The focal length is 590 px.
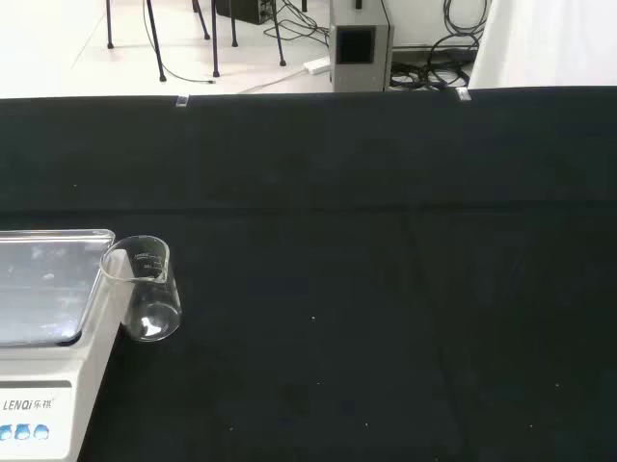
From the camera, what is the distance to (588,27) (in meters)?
1.331

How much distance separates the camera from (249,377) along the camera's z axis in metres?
0.600

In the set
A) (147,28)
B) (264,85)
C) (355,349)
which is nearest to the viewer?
(355,349)

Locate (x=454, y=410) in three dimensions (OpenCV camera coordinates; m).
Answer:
(0.138, 0.173, 0.572)

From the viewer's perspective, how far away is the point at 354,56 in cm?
216.6

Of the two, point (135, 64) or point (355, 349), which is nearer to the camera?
point (355, 349)

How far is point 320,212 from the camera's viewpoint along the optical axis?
0.799 meters

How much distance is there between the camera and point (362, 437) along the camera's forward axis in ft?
1.809

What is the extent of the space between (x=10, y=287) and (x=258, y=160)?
0.406 meters

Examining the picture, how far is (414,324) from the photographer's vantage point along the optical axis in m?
0.651

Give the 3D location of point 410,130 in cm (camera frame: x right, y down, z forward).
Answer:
(16.0, -16.5, 95.2)

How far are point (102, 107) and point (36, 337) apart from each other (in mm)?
574

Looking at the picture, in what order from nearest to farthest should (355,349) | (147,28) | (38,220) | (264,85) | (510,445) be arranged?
(510,445), (355,349), (38,220), (264,85), (147,28)

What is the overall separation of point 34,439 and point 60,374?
56 mm

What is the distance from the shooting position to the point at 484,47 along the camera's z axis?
178.0cm

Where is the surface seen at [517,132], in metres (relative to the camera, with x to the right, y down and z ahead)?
(0.328, -0.159, 0.945)

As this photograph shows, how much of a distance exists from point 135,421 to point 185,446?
0.058 meters

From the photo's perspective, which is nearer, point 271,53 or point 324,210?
point 324,210

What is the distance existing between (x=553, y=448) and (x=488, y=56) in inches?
57.97

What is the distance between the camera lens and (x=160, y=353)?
0.624 metres

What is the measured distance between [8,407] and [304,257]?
354 mm

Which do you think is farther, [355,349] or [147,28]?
[147,28]

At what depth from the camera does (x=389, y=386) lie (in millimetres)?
592
